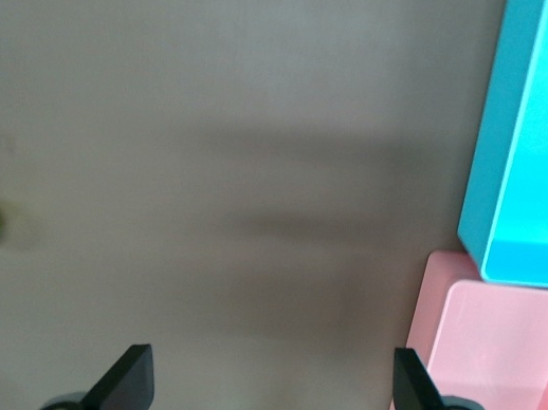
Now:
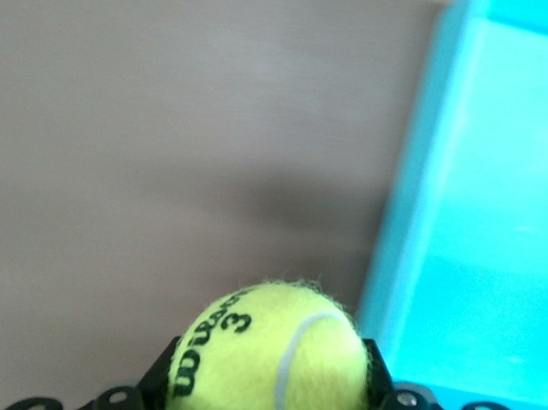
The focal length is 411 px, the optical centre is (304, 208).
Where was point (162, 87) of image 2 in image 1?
[324, 60]
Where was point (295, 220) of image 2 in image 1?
[419, 139]
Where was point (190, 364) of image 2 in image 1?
moved
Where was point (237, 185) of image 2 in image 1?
[379, 121]
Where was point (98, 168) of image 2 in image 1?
[285, 122]
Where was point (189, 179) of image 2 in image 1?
[347, 121]
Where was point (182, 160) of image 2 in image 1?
[341, 108]
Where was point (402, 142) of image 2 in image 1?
[490, 75]
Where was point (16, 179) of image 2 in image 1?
[231, 137]
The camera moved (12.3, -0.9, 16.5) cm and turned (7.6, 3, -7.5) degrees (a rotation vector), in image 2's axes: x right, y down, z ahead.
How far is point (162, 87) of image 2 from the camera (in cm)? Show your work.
In image 1: (324, 60)
Lens distortion: small
Corrected for the turn = (324, 60) rotated by (-7.6, -3, 7.5) degrees = (317, 122)
Shift in x = 317 − 162 = 155 px
Pixels from centre = 317 − 304 = 13 px
Depth = (focal length × move right − pixels from centre × move ahead) / shift = (411 × 12.3 − 13 × 16.5) / 155 = (5055.3 − 214.5) / 155 = 4840.8 / 155 = 31.2 cm
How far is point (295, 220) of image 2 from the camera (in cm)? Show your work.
In image 1: (419, 139)
Lens distortion: small
Corrected for the turn = (419, 139) rotated by (-7.6, -3, 7.5) degrees = (399, 208)
Shift in x = 399 − 295 = 104 px
Pixels from centre = 399 − 304 = 95 px
Depth = (focal length × move right − pixels from centre × move ahead) / shift = (411 × 12.3 − 95 × 16.5) / 104 = (5055.3 − 1567.5) / 104 = 3487.8 / 104 = 33.5 cm
